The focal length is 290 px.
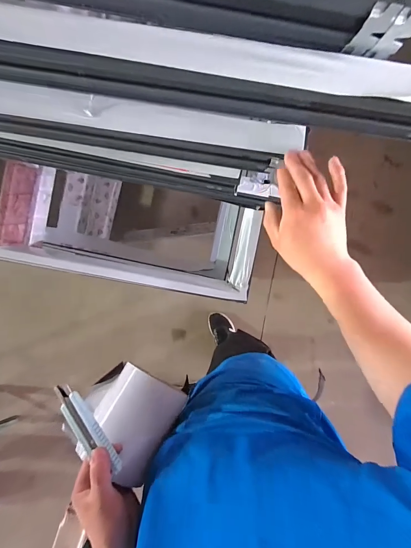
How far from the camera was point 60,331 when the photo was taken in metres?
1.549

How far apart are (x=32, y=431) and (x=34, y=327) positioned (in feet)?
2.673

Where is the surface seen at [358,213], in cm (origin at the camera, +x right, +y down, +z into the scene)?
(87.0, -34.2, 162.3)

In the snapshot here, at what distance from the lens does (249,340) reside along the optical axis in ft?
2.840

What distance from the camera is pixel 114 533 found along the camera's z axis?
350mm

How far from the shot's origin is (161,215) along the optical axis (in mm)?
1539

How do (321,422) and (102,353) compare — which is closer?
(321,422)

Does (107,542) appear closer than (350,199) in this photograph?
Yes

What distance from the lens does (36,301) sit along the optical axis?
146.7 cm

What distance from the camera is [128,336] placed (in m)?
1.605

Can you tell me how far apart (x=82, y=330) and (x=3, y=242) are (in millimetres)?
801

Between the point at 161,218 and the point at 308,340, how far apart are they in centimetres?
100.1

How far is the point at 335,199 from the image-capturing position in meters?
0.369

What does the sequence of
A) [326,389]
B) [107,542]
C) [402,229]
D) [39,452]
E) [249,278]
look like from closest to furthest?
1. [107,542]
2. [249,278]
3. [326,389]
4. [402,229]
5. [39,452]

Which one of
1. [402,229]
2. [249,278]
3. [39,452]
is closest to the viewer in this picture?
[249,278]

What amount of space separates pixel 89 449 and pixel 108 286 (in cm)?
124.8

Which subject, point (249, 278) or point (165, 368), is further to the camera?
point (165, 368)

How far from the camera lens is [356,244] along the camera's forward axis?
1650 millimetres

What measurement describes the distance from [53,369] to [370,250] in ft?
6.199

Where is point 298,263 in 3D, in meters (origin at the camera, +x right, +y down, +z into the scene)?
(0.122, -0.014, 0.373)

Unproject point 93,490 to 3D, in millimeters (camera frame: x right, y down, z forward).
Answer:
(-141, 271, 358)

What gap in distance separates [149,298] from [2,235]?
0.827 m

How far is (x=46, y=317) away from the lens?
1513 mm
